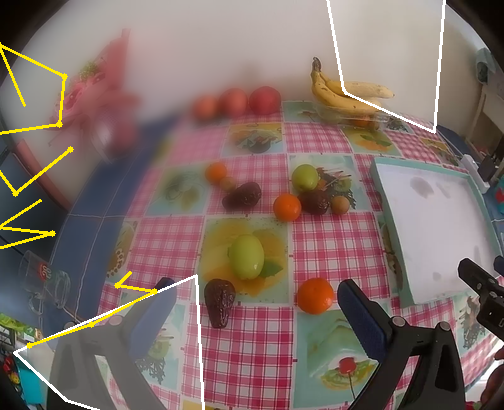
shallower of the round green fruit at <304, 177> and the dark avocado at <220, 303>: the dark avocado
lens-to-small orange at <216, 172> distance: 29 cm
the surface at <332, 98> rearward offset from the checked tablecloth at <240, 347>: 13 cm
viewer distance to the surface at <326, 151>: 31 cm
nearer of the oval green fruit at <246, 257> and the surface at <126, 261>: the oval green fruit at <246, 257>
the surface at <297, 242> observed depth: 24 cm
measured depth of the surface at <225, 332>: 19 cm
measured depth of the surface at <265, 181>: 30 cm
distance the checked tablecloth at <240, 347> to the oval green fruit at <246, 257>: 10 cm
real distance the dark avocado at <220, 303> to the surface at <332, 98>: 40 cm
